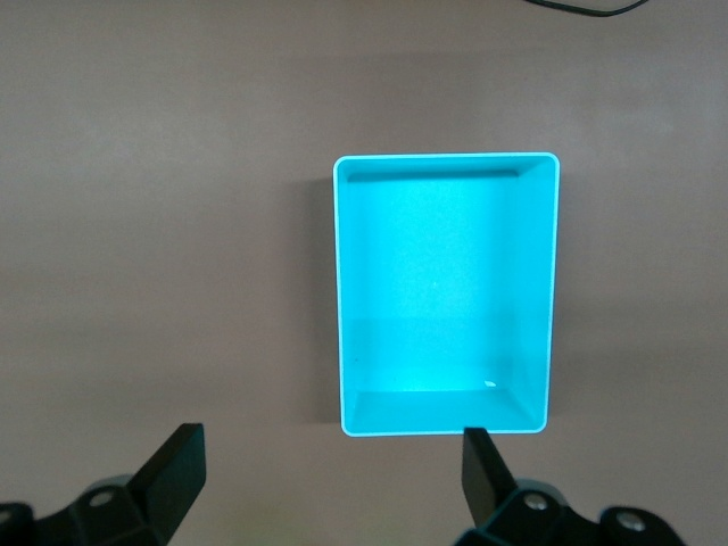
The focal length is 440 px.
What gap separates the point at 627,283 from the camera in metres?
0.575

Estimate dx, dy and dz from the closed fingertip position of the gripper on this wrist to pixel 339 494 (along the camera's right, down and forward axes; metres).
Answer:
(-0.028, 0.253, 0.460)

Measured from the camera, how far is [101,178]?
1.849ft

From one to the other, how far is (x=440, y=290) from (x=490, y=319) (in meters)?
0.077

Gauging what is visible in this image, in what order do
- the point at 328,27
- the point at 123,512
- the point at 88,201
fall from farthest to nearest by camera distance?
1. the point at 88,201
2. the point at 328,27
3. the point at 123,512

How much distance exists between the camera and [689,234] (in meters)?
0.565

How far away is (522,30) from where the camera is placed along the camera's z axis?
53.1 cm

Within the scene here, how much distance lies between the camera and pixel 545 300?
1.619 ft

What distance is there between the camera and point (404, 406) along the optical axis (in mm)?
562

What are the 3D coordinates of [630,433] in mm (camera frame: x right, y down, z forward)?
(365, 221, 604)

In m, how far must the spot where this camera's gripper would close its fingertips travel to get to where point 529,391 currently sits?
0.436

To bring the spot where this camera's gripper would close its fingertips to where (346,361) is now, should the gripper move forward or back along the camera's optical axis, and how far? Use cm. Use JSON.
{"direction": "forward", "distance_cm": 36.1}

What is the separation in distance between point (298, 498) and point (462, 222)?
45.0 centimetres

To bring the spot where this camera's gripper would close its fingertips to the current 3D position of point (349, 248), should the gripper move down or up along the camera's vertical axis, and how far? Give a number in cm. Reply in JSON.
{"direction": "up", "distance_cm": 9.3}

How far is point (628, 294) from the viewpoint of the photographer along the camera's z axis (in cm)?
57.7

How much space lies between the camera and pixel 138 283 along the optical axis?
58.3 centimetres

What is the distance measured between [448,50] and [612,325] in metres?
0.414

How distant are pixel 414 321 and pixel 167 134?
0.397 meters

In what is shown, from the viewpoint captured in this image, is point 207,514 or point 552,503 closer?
point 552,503

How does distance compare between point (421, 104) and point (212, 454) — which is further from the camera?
point (212, 454)

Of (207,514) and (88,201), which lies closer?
(88,201)

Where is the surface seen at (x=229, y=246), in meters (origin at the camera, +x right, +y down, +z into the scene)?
(-0.180, -0.037, 0.575)

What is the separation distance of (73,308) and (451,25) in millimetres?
612

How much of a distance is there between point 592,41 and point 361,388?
1.728ft

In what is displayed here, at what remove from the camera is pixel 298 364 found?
23.51 inches

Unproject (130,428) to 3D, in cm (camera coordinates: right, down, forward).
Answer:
(-33.3, 21.6, 61.3)

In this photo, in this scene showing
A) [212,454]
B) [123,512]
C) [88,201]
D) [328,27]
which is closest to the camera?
[123,512]
